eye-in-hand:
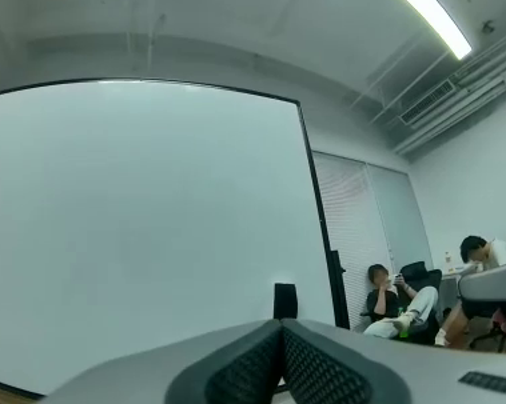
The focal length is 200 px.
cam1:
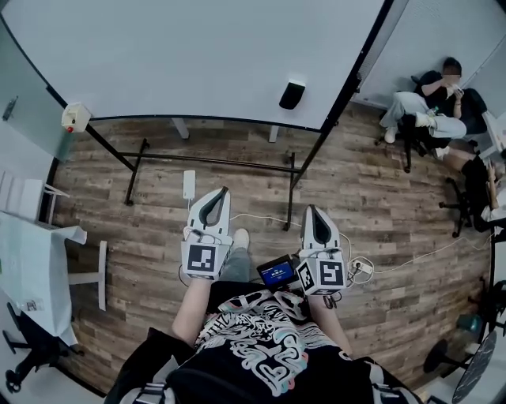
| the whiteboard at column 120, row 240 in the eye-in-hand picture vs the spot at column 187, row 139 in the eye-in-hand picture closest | whiteboard at column 120, row 240 in the eye-in-hand picture |
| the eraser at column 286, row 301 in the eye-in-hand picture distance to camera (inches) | 15.8 |
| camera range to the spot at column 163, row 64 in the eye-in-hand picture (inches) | 76.0 |
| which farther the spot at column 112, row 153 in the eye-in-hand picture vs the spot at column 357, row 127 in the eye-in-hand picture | spot at column 357, row 127 in the eye-in-hand picture |
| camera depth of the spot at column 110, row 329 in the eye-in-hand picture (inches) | 12.7 |
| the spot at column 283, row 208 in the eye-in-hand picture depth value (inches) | 20.8 |
